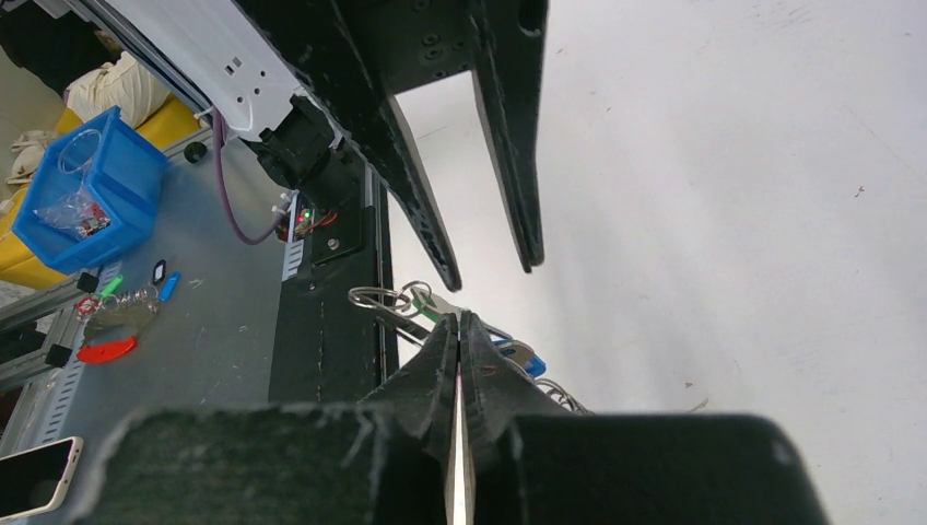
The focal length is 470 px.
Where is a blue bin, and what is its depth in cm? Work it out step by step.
Pixel: (130, 163)
Edges: (35, 253), (148, 143)
Size in the image = √((148 − 35)² + (253 − 143)²) = 158 px
Physical size ≈ 24.2 cm
Distance = focal length × physical size ÷ size in the image = 470 × 24.2 ÷ 158 = 72.0 cm
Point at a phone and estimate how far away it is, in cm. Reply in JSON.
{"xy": [36, 470], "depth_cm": 56.1}
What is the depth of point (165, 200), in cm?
79.1
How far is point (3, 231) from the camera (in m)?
2.037
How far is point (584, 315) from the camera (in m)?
0.401
